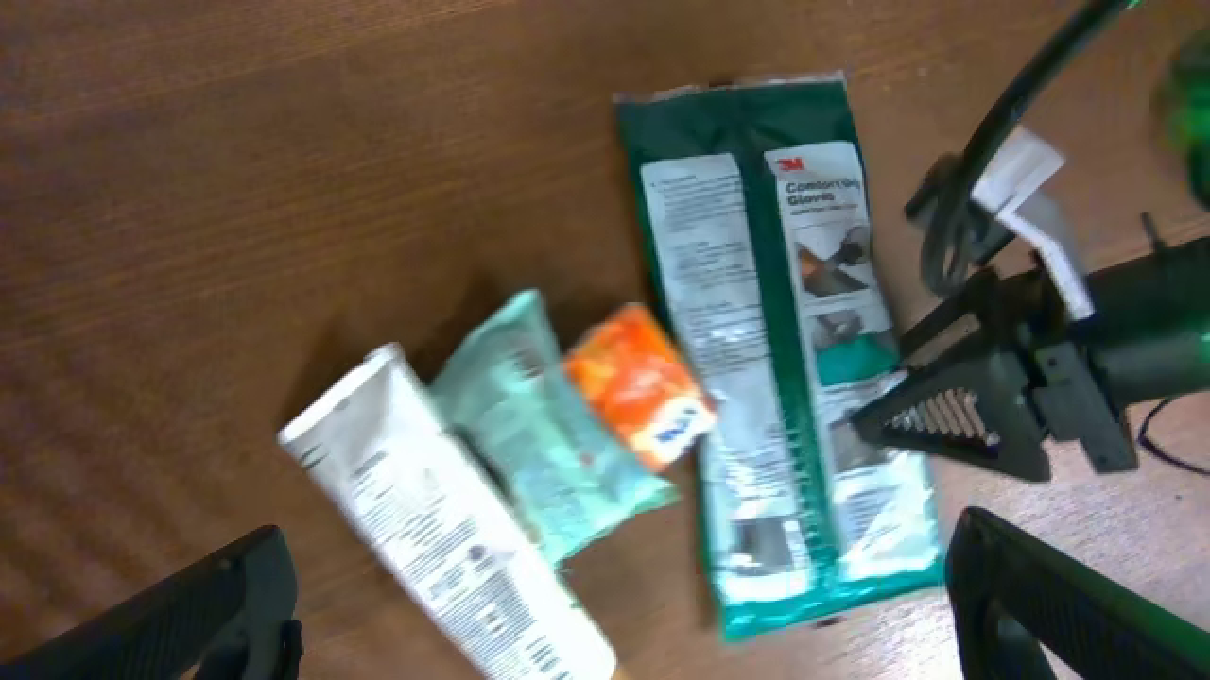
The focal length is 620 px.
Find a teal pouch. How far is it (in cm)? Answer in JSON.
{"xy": [577, 484], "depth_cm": 29.2}
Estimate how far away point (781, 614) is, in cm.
33.1
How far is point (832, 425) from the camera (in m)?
0.33
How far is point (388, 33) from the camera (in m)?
0.32
